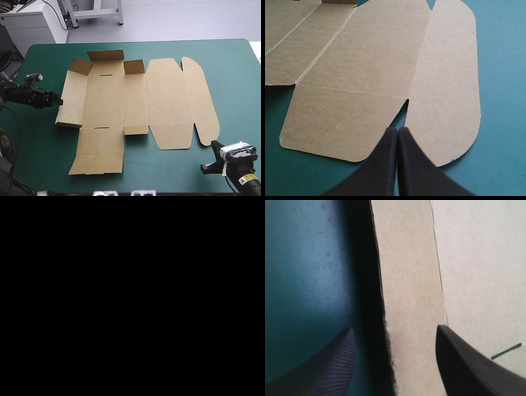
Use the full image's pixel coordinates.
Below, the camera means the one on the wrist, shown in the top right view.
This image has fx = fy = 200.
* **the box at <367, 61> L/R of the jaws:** left
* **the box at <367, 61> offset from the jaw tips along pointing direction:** 9.8 inches
